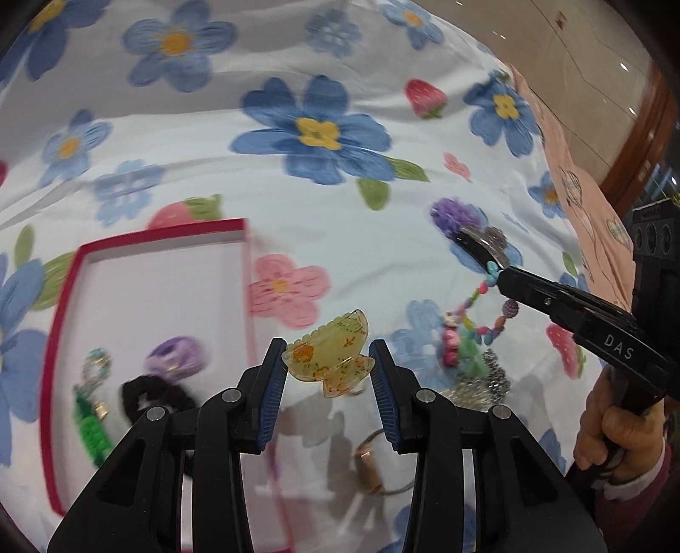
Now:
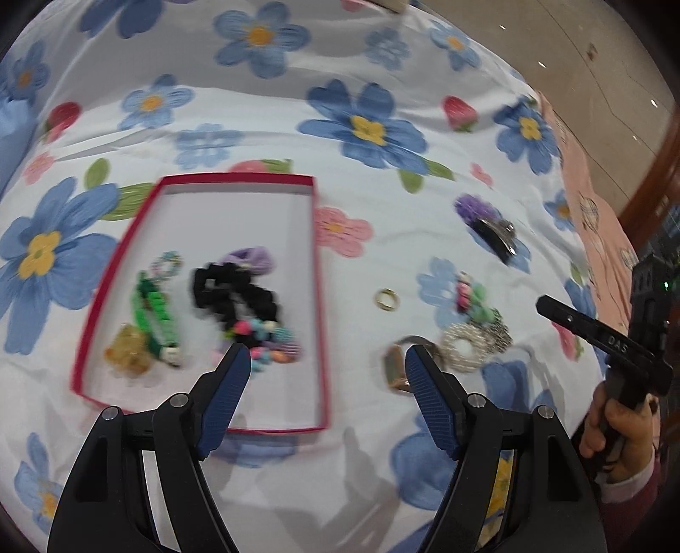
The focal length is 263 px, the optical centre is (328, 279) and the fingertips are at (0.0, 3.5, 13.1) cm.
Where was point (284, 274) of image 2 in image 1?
[219, 368]
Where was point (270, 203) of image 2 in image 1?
[198, 262]
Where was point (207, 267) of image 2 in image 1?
[135, 379]
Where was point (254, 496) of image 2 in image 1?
out of view
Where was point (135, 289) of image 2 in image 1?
[72, 403]
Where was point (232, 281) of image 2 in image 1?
[162, 392]
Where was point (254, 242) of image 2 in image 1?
[182, 326]
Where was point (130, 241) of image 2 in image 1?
[59, 336]
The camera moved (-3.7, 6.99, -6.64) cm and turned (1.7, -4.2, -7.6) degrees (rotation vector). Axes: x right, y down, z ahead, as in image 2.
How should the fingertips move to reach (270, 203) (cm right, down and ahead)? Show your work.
Same point in image 1: (198, 262)
Lens distortion: small
Without the rotation = (198, 262) rotated by (-1.7, 4.2, 7.6) degrees = (224, 255)
Disparity in y = 255 - 203 = 52 px
Pixels from centre = 255 - 279 = -24 px
Depth = (focal length × move down - pixels from centre × move ahead) / disparity = (263 × 6.99 - (-24) × (-6.64)) / 52 = (1838.37 - 159.36) / 52 = 1679.01 / 52 = 32.3 cm
Right of the camera ≈ -7.4 cm
Down from the camera ≈ -9.8 cm
Offset = (right, down, depth) - fingertips = (-7.4, -9.8, 32.3) - (0.0, 3.5, 13.1) = (-7.4, -13.3, 19.2) cm
Between the fingers? no
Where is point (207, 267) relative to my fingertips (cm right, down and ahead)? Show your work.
Same point in image 1: (135, 379)
Lens distortion: too large to triangulate
Depth by eye ≈ 21.6 cm
Right of the camera ≈ -10.7 cm
Down from the camera ≈ -1.1 cm
Offset = (right, down, depth) - fingertips = (-10.7, -1.1, 21.6) - (0.0, 3.5, 13.1) = (-10.7, -4.6, 8.5) cm
Between the fingers? no
